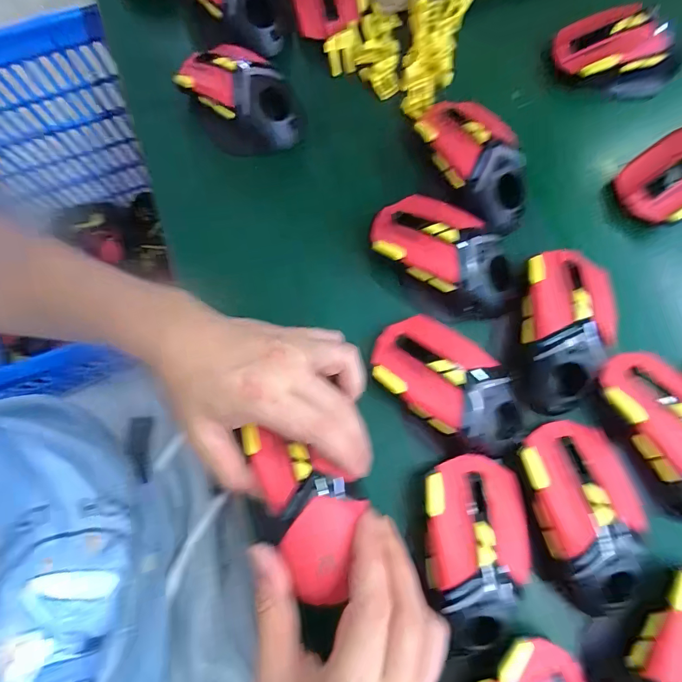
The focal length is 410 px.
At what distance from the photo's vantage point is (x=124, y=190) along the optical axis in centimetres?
83.8

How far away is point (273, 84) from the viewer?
1.101ft

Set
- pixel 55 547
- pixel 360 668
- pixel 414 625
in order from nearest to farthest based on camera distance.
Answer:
1. pixel 360 668
2. pixel 414 625
3. pixel 55 547

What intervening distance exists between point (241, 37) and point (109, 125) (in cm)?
47.1

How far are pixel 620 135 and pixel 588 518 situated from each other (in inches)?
12.64

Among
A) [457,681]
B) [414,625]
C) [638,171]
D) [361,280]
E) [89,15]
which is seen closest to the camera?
[414,625]

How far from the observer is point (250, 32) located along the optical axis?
35.4 cm

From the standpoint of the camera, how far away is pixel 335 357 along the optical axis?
0.908 feet

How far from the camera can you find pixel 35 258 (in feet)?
0.941

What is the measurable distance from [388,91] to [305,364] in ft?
0.841

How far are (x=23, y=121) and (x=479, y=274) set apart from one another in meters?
0.759

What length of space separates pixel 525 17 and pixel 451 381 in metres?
0.350

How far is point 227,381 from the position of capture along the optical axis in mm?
251

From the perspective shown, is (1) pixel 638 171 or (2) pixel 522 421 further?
(1) pixel 638 171

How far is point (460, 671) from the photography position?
0.261m

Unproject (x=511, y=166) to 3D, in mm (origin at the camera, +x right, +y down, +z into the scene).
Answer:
(128, -131, 307)

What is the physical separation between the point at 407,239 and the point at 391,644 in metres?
0.247

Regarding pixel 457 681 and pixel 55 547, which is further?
pixel 55 547

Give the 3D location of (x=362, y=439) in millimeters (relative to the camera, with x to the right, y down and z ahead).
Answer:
(14, 64, 268)

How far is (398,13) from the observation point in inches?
14.38

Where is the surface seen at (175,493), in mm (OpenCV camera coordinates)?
(-157, 145, 390)

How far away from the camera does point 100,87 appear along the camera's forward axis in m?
0.635

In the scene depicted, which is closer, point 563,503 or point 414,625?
point 414,625
